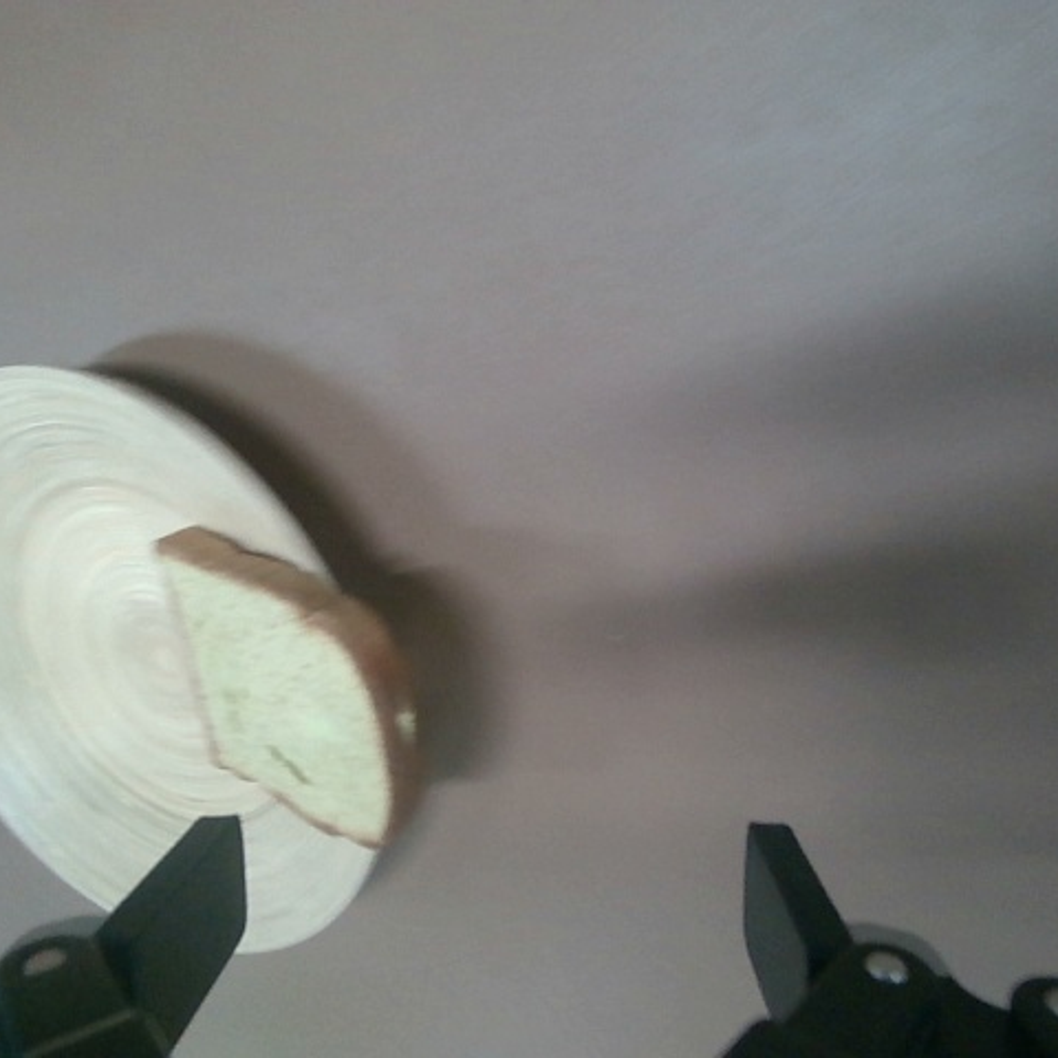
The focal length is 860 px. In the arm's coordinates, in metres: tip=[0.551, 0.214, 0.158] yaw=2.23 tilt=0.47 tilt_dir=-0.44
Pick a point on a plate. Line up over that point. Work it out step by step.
Plate: at (36, 483)
Spot straight below the gripper: (709, 567)
Gap right in the image ≈ -0.321 m
Gap up in the image ≈ 0.004 m
Image right, in the arm's axes = (cos(yaw), sin(yaw)) = (cos(2.23), sin(2.23)) = (-0.612, 0.790)
Image up, in the arm's axes = (-sin(yaw), cos(yaw)) = (-0.790, -0.612)
Move = gap right × image right + gap up × image up = -0.321 × (-0.612, 0.790) + 0.004 × (-0.790, -0.612) = (0.193, -0.256) m
Target = tip + move = (0.551, 0.214) + (0.193, -0.256) = (0.744, -0.042) m
Distance to move = √(0.193² + (-0.256)²) = 0.321 m
Lined up before the move (within 0.02 m)? 0.321 ≥ 0.02, so no
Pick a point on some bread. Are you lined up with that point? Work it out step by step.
Bread: at (300, 677)
Spot straight below the gripper: (709, 567)
Gap right in the image ≈ -0.138 m
Gap up in the image ≈ -0.043 m
Image right, in the arm's axes = (cos(yaw), sin(yaw)) = (cos(2.23), sin(2.23)) = (-0.612, 0.790)
Image up, in the arm's axes = (-sin(yaw), cos(yaw)) = (-0.790, -0.612)
Move = gap right × image right + gap up × image up = -0.138 × (-0.612, 0.790) + (-0.043) × (-0.790, -0.612) = (0.118, -0.083) m
Target = tip + move = (0.551, 0.214) + (0.118, -0.083) = (0.669, 0.131) m
Distance to move = √(0.118² + (-0.083)²) = 0.144 m
Lined up (within 0.02 m)? 0.144 ≥ 0.02, so no
